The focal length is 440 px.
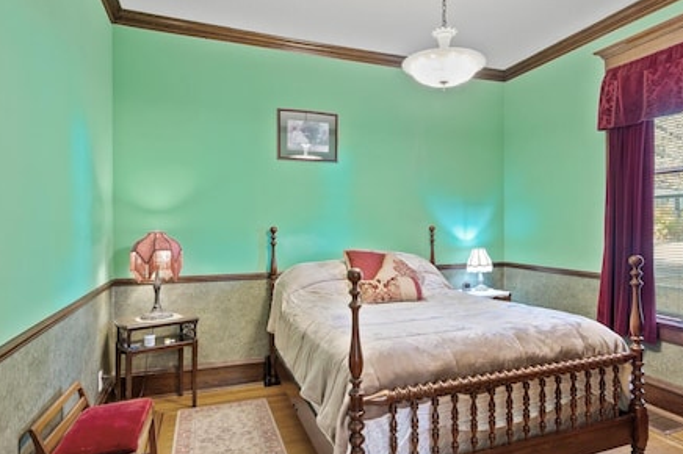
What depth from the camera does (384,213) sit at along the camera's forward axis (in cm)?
429

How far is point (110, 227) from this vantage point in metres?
3.51

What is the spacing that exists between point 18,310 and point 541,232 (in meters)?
4.05

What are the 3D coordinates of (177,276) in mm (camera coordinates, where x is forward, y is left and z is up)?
(3409, 1217, -371)

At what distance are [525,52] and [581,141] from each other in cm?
111

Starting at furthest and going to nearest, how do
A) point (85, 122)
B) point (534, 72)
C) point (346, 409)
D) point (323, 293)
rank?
point (534, 72) → point (323, 293) → point (85, 122) → point (346, 409)

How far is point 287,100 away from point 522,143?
2.41 meters

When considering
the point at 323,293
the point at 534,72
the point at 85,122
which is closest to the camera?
the point at 85,122

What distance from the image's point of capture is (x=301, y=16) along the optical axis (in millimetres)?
3574

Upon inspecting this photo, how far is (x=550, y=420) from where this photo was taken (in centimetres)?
208

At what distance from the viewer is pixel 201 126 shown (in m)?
3.79

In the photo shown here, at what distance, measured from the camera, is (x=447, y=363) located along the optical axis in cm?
195

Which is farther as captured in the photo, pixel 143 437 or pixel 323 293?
pixel 323 293

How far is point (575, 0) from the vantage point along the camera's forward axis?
324 centimetres

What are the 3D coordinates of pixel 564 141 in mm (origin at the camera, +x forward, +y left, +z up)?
(3957, -2055, 783)

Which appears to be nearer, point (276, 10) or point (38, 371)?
point (38, 371)

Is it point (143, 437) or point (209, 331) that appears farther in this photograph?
point (209, 331)

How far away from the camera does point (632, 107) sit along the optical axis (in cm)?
323

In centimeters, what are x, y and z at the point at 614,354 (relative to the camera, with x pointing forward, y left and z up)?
(222, -142, -66)

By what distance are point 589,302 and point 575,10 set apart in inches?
94.3

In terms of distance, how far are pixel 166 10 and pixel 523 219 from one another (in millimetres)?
3731

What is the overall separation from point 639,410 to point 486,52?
3.33m

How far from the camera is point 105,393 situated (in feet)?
10.8
